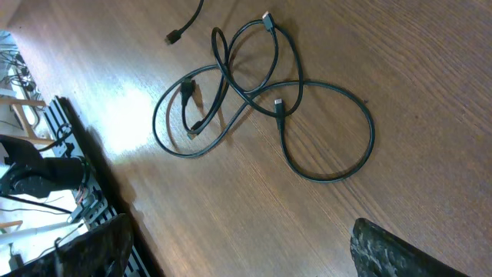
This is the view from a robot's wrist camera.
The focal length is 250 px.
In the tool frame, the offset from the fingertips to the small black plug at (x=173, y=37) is 13.3 centimetres left, 5.0 centimetres up and 42.1 centimetres forward.
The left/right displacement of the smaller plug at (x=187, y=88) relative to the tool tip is 10.0 centimetres left.
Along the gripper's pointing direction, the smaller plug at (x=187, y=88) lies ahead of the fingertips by 35.3 centimetres.
